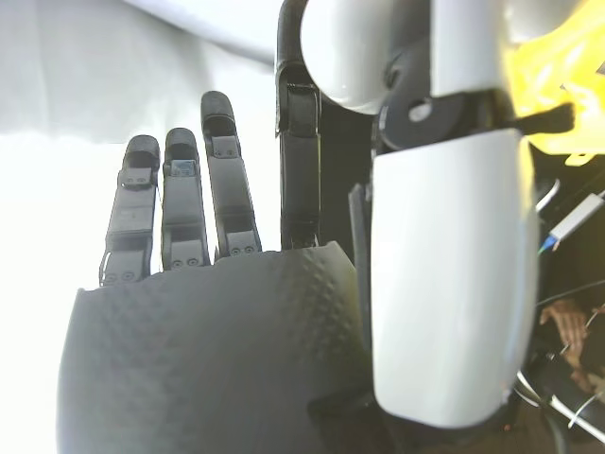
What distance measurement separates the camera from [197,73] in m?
0.380

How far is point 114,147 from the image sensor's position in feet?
1.045

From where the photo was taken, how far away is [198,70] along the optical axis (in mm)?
381
